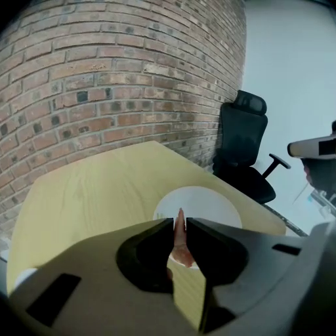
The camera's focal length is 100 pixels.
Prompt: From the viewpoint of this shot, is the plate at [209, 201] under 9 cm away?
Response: Nope

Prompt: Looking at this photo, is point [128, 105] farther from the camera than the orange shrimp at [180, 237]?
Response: Yep

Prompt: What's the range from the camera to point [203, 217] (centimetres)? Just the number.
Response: 15.9

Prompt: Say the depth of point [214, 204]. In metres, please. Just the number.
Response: 0.176

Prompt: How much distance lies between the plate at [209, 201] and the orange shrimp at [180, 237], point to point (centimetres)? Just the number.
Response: 11.0

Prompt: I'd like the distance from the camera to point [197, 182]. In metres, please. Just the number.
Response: 0.247

